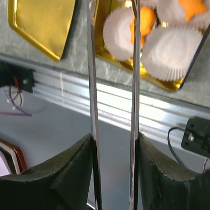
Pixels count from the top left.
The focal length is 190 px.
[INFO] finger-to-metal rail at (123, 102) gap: 250 mm.
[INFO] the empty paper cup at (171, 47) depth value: 299 mm.
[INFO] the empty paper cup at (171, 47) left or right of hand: Right.
